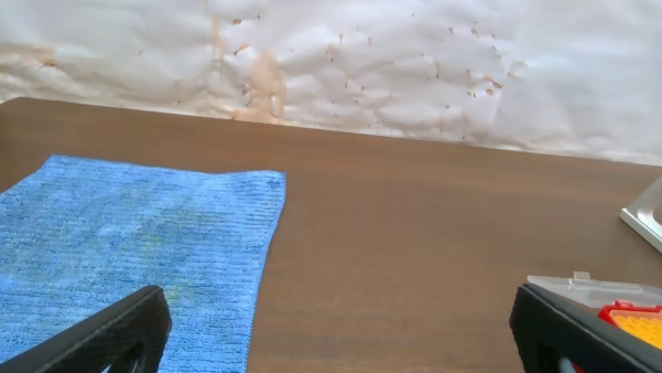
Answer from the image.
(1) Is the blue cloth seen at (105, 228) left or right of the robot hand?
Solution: Looks like left.
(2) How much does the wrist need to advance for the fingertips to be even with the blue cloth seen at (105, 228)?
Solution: 201 millimeters from the fingertips.
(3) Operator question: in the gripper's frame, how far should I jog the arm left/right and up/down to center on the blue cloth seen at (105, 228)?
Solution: Move the gripper 234 millimeters to the left and 127 millimeters down.
